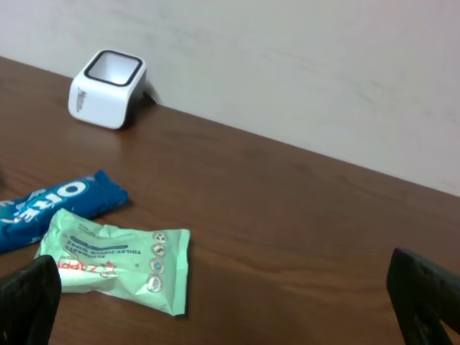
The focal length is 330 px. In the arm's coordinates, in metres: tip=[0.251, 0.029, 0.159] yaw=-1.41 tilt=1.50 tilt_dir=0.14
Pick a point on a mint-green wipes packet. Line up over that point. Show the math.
Mint-green wipes packet: at (122, 263)
Spot straight below the gripper: below the image
Gap right in the image ≈ -0.047 m
Gap up in the image ≈ 0.121 m
Image right, in the arm's axes = (cos(yaw), sin(yaw)) = (cos(-1.41), sin(-1.41)) = (0.160, -0.987)
Image up, in the arm's axes = (-sin(yaw), cos(yaw)) = (0.987, 0.160)
Move = gap right × image right + gap up × image up = -0.047 × (0.160, -0.987) + 0.121 × (0.987, 0.160) = (0.112, 0.066) m
New position = tip + move = (0.251, 0.029) + (0.112, 0.066) = (0.363, 0.095) m
Length of the move = √(0.112² + 0.066²) = 0.130 m
Lined up already (within 0.02 m)? 0.130 ≥ 0.02, so no
